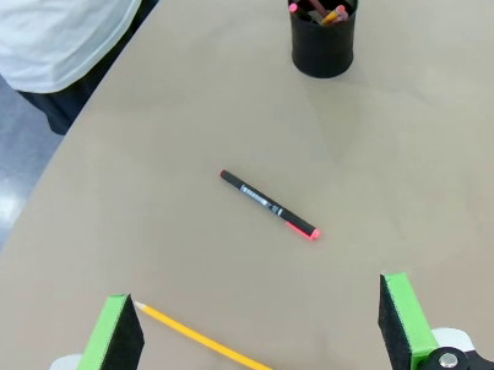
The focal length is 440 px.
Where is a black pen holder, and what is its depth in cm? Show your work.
Location: (321, 53)
Opposite edges: (292, 27), (353, 27)
Apparent size = 353 − 292 = 61 px
Actual size ≈ 7.2 cm
Distance from the camera = focal length × actual size / apparent size = 440 × 7.2 / 61 = 51.9 cm
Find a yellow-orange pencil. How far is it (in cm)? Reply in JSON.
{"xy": [248, 362], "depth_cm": 42.2}
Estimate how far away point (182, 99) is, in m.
0.575
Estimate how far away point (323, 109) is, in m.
0.541
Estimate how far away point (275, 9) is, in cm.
62.3
